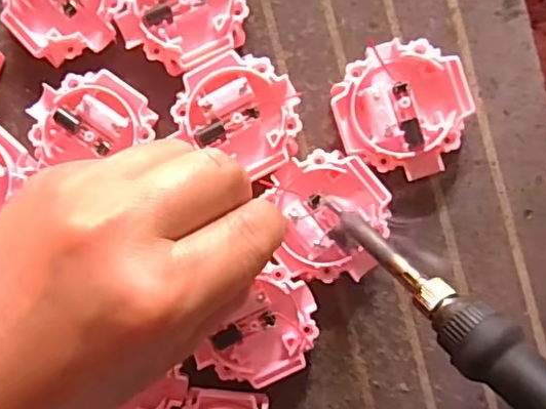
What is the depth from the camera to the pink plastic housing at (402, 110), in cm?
24.2
